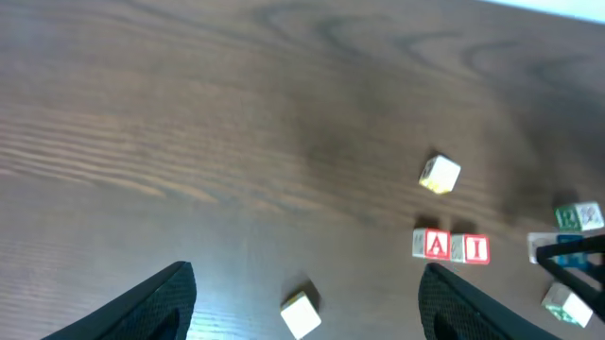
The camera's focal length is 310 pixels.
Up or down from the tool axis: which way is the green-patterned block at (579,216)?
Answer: In the tool frame, pointing straight at the green-patterned block at (579,216) requires the gripper to move down.
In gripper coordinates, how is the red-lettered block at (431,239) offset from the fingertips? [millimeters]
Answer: Using the gripper's own axes, the move from the fingertips to the red-lettered block at (431,239) is 137 mm to the right, 141 mm down and 194 mm forward.
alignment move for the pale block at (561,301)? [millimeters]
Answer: I'd say 284 mm to the right and 206 mm down.
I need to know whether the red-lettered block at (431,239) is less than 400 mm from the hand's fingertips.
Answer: yes
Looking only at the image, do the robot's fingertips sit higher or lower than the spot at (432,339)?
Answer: The robot's fingertips are higher in the image.
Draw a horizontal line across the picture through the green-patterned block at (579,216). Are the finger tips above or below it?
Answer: The finger tips appear below the green-patterned block at (579,216) in the picture.
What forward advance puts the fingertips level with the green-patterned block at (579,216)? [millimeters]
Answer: Approximately 224 mm.
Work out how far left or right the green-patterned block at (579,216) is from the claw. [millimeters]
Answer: About 319 mm to the right, I think.
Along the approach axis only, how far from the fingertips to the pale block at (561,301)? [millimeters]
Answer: It's 168 mm.
